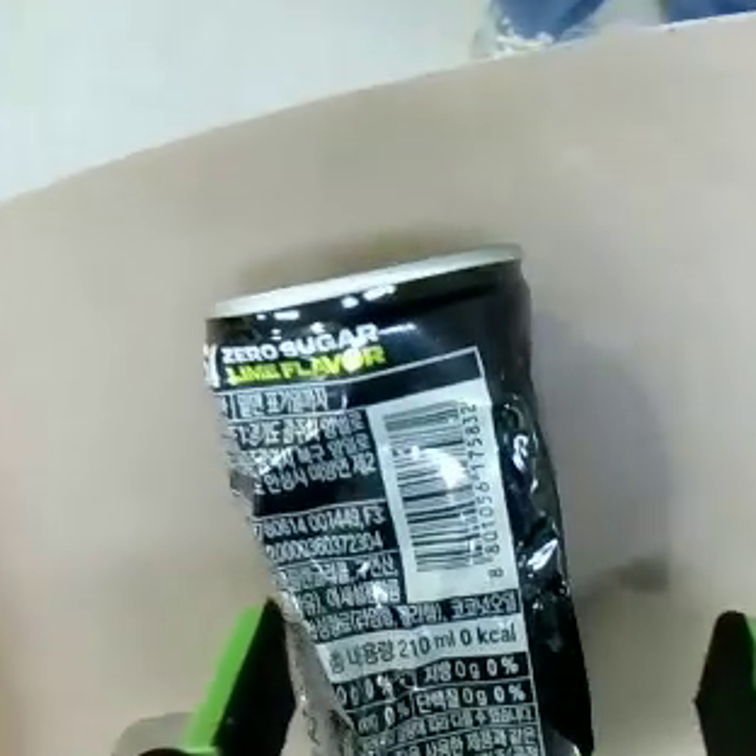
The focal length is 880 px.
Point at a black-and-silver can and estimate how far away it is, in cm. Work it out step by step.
Pixel: (401, 592)
Opposite edges: (288, 633), (567, 581)
Size in pixels = √((567 − 288)² + (633 − 581)²) = 284 px
Real size ≈ 4.2 cm
Distance = focal length × real size ÷ size in pixels = 880 × 4.2 ÷ 284 = 13.0 cm
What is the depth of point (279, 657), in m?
0.142
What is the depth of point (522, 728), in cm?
12.6
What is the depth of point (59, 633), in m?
0.177
